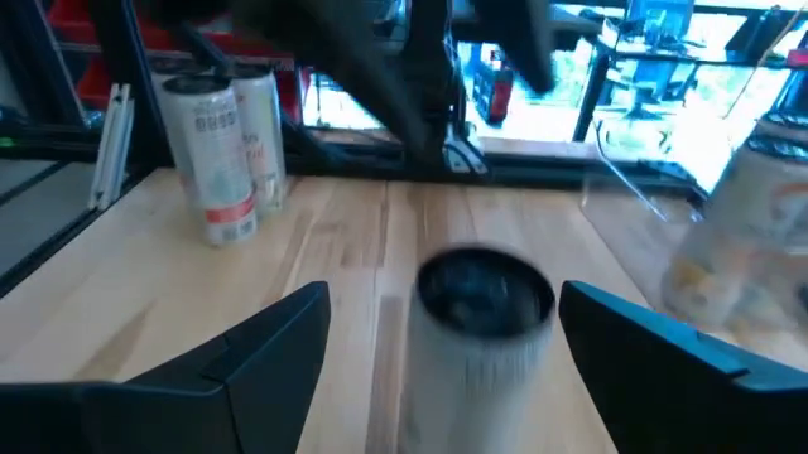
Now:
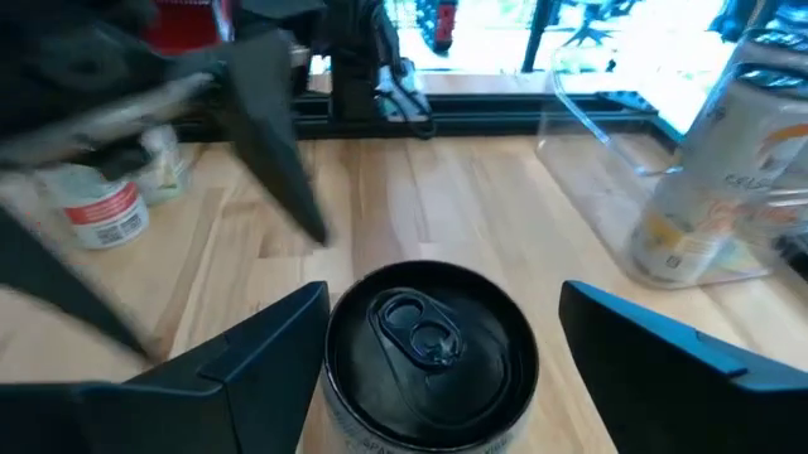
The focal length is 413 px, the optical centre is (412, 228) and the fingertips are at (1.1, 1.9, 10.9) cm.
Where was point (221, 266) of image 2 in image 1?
[309, 272]
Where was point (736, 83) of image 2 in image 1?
[747, 149]
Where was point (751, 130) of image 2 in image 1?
[762, 187]
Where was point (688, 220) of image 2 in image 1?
[710, 262]
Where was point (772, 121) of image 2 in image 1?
[778, 180]
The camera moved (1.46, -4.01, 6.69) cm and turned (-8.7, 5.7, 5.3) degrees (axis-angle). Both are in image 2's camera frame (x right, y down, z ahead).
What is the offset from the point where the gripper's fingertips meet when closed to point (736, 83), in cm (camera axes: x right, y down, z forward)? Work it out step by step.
Match in image 1: (747, 149)
Lens distortion: small
Corrected for the turn = (747, 149) rotated by (8.7, -5.7, -5.3) degrees = (686, 61)
Parallax in x = 686 - 736 = -50 px
Pixels from centre = 686 - 412 = 274 px
Depth = (focal length * move right - pixels from centre * move ahead) / parallax = (413 * 1.46 - 274 * 6.69) / (-50) = (602.98 - 1833.06) / (-50) = -1230.08 / (-50) = 24.6 cm
Right of the camera: about 19.6 cm
Down from the camera: about -8.8 cm
Offset = (right, down, depth) - fingertips = (19.6, -8.8, 24.6) - (1.1, 1.9, 10.9) = (18.5, -10.7, 13.7) cm
Between the fingers? no
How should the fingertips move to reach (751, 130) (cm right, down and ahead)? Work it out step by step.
Match in image 1: (762, 187)
Lens distortion: small
Corrected for the turn = (762, 187) rotated by (8.7, -5.7, -5.3) degrees = (698, 98)
Parallax in x = 698 - 751 = -53 px
Pixels from centre = 698 - 412 = 286 px
Depth = (focal length * move right - pixels from centre * move ahead) / parallax = (413 * 1.46 - 286 * 6.69) / (-53) = (602.98 - 1913.34) / (-53) = -1310.36 / (-53) = 24.7 cm
Right of the camera: about 20.6 cm
Down from the camera: about -6.0 cm
Offset = (right, down, depth) - fingertips = (20.6, -6.0, 24.7) - (1.1, 1.9, 10.9) = (19.5, -7.9, 13.8) cm
Between the fingers? no
